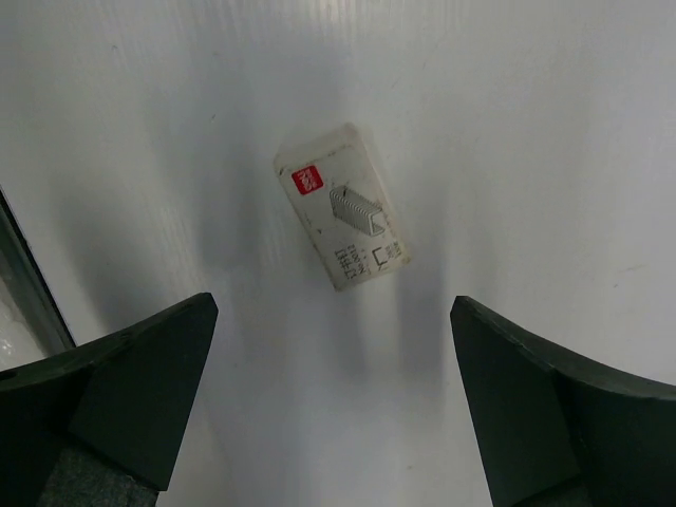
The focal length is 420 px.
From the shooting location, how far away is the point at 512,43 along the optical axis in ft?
0.454

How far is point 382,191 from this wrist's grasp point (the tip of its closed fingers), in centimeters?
4.6

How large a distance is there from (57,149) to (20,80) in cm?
2.2

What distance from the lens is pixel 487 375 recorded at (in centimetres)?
11.0

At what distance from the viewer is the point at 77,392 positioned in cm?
7.5

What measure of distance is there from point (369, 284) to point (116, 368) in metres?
0.103

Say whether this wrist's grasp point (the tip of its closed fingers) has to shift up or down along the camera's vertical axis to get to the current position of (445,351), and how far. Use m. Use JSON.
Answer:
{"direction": "down", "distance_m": 0.028}

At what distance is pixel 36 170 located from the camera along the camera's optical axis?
5.47 inches

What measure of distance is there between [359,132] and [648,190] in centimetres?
12.2

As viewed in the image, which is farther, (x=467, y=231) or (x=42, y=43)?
(x=467, y=231)

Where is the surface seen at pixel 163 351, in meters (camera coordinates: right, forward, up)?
(-0.049, 0.109, -0.027)

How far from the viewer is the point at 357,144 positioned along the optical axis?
135mm

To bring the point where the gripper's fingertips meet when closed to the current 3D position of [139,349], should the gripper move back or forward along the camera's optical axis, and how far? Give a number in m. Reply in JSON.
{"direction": "back", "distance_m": 0.052}

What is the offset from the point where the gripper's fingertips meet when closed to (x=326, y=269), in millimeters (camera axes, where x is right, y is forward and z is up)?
(-2, 4, 12)

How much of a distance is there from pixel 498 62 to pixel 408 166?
46 millimetres

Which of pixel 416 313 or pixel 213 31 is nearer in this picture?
pixel 213 31

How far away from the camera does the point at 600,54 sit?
143 mm

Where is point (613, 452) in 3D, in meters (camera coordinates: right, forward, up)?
(0.038, 0.059, -0.029)

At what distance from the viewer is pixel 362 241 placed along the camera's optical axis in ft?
0.485

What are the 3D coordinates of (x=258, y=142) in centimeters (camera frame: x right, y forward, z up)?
(-3.1, 14.3, 3.7)

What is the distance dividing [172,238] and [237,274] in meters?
0.027

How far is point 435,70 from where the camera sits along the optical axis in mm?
139

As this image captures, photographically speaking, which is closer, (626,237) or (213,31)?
(213,31)

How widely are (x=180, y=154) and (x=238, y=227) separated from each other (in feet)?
0.106

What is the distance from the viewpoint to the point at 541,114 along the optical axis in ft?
0.491
